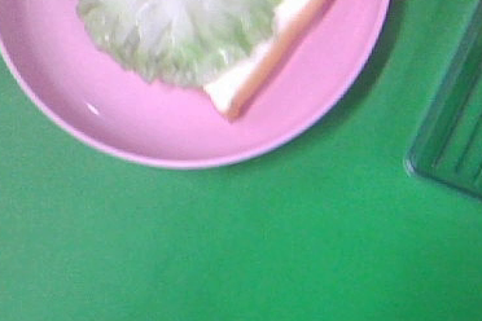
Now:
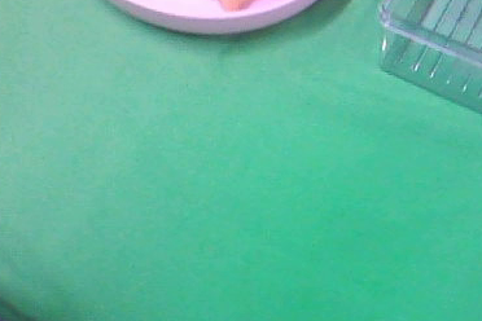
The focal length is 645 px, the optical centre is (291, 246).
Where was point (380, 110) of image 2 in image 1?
[414, 237]
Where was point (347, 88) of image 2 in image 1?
[375, 210]
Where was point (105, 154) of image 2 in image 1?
[118, 317]
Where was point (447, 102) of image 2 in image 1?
out of view
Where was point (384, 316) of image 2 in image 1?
out of view
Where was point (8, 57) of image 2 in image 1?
out of view
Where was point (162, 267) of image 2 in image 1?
out of view
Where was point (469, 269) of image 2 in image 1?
out of view
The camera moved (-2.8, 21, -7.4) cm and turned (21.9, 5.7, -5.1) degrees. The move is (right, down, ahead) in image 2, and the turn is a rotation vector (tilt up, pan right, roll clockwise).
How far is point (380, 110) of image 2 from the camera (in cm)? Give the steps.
In image 1: (414, 237)
Lens distortion: small
Without the rotation = (414, 237) rotated by (-21.9, -5.7, 5.1) degrees = (343, 502)
Disparity in y = 502 - 110 = 392 px
Pixels from centre = 502 - 246 = 256 px
Depth = (focal length * move down - pixels from centre * move ahead) / disparity = (645 * 21 - 256 * (-7.4)) / 392 = (13545 - (-1894.4)) / 392 = 15439.4 / 392 = 39.4 cm
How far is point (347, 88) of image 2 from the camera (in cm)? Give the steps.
In image 1: (375, 210)
Lens distortion: small
Without the rotation = (375, 210) rotated by (-21.9, -5.7, 5.1) degrees = (304, 469)
Disparity in y = 469 - 88 = 381 px
Pixels from centre = 469 - 246 = 223 px
Depth = (focal length * move down - pixels from centre * move ahead) / disparity = (645 * 21 - 223 * (-7.4)) / 381 = (13545 - (-1650.2)) / 381 = 15195.2 / 381 = 39.9 cm
